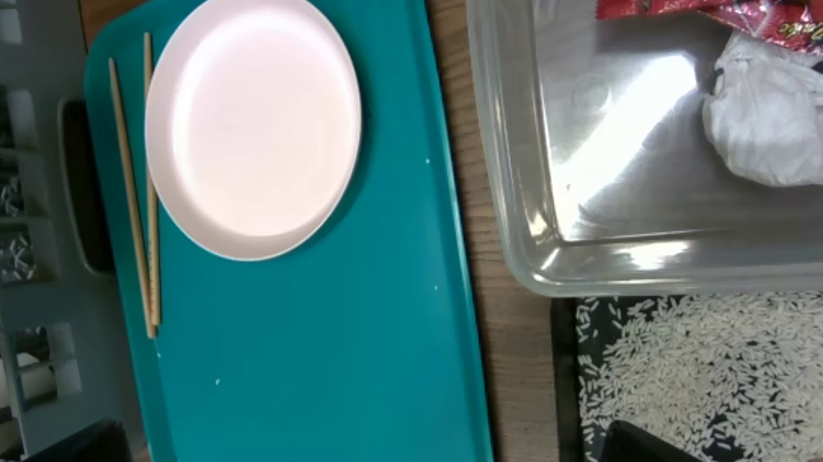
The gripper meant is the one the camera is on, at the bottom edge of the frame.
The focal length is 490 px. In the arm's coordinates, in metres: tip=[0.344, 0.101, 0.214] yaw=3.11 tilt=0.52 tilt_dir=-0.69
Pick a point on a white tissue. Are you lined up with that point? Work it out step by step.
White tissue: at (778, 104)
Spot straight below the gripper: (514, 285)
Offset right in the picture ≈ 0.109 m
Offset up in the picture ≈ 0.089 m
Picture right, in the arm's axes = (cos(yaw), sin(yaw)) = (cos(3.11), sin(3.11)) = (-1.000, 0.032)
Picture up, in the arm's axes = (-sin(yaw), cos(yaw)) = (-0.032, -1.000)
Move = offset right × picture right + offset up × picture up = 0.109 × (-1.000, 0.032) + 0.089 × (-0.032, -1.000) = (-0.112, -0.086) m
Goal = tip + move = (0.344, 0.101) + (-0.112, -0.086) = (0.232, 0.015) m
Length of the move = √((-0.112)² + (-0.086)²) = 0.141 m
Lined up (within 0.02 m)? 0.141 ≥ 0.02, so no
